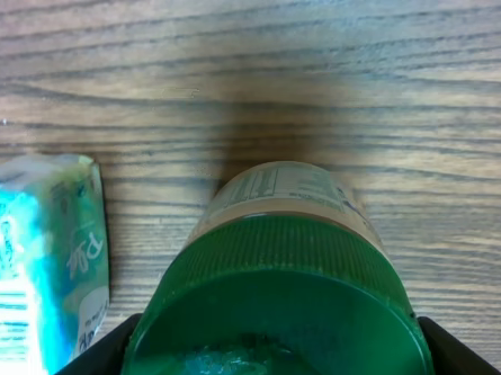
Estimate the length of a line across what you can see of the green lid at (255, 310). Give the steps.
Real size ≈ 5.3 cm
Edge pixels: (145, 310), (411, 310)
Size in the image = 411 - 145 = 266 px
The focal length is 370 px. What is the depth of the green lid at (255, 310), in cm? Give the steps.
Depth = focal length · real size / size in the image = 370 · 5.3 / 266 = 7.4 cm
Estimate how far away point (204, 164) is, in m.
0.14
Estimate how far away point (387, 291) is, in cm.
7.3
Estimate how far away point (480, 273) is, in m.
0.16
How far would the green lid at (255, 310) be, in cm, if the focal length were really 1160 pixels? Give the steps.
Depth = focal length · real size / size in the image = 1160 · 5.3 / 266 = 23.1 cm
